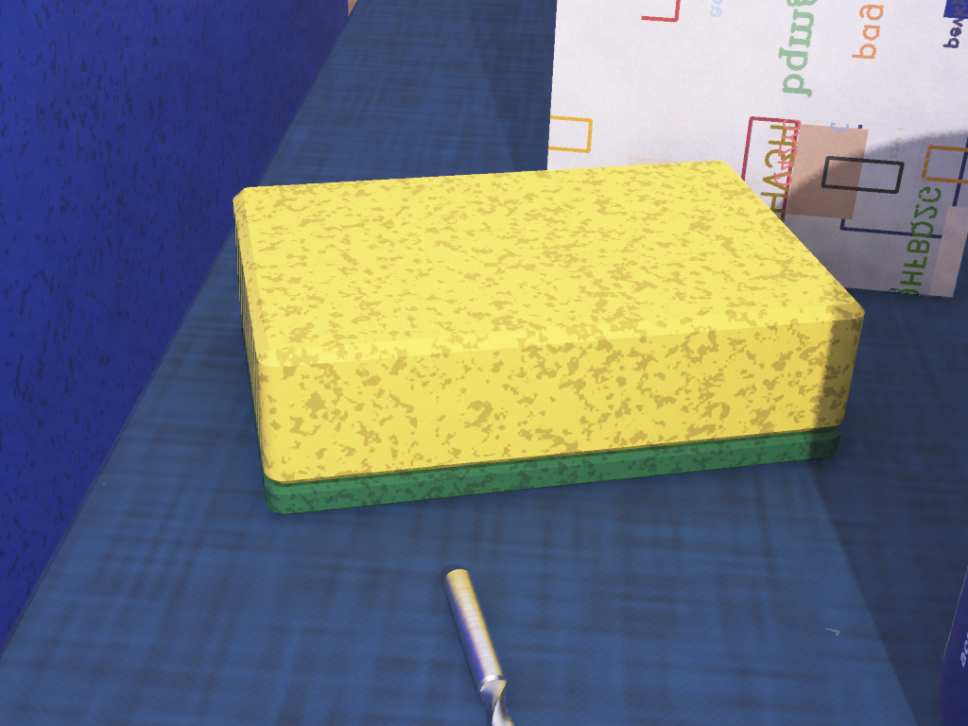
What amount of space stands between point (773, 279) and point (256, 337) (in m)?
0.094

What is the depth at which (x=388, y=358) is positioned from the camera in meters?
0.228

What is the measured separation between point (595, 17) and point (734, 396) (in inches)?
3.80

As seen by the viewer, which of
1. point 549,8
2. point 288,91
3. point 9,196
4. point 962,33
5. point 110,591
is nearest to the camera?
point 110,591

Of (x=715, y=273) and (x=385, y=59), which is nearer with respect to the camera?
(x=715, y=273)

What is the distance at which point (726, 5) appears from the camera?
0.956 feet

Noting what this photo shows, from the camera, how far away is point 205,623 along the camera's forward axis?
0.217 meters

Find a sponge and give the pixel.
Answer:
[531, 333]

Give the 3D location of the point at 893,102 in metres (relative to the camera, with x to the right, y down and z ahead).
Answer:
(0.088, -0.056, 0.297)

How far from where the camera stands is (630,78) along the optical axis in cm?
30.2

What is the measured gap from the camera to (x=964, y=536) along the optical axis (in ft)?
0.794

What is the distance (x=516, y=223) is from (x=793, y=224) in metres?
0.079

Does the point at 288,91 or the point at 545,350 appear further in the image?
the point at 288,91

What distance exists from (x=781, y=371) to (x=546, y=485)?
47mm

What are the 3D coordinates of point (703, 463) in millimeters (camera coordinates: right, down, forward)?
(41, 19, 254)

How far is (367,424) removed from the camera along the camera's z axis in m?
0.234

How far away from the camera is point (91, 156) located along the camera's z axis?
63.9 cm

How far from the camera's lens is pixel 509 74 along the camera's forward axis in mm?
444
